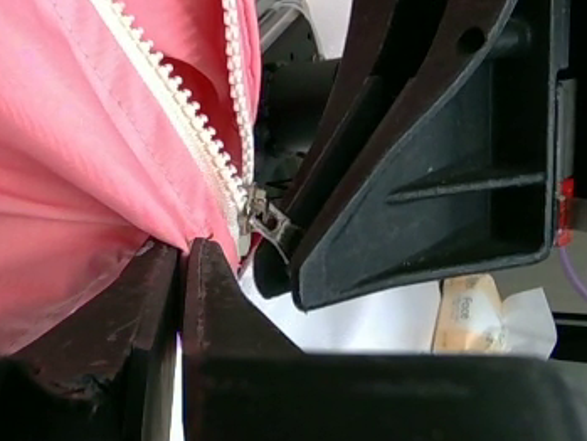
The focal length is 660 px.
Work out how far the surface at column 202, row 14 is from the camera's viewpoint. Answer in inches.
=> 6.6in
What's the distance to the surface at column 446, row 169 from the camera position? Answer in inches.
=> 7.5in
How far from the surface at column 202, row 14 is the surface at column 446, row 169? Answer in inches.
=> 3.1in
Report the depth value at the surface at column 219, row 15. Answer in inches.
=> 6.6in
Is the surface at column 404, row 137 further away from the camera than the surface at column 19, row 438? Reply YES or NO.
=> YES
If you measured straight from the surface at column 404, row 137 to the surface at column 19, row 438 with a ruler, what would you get? Answer in inches.
=> 5.7in
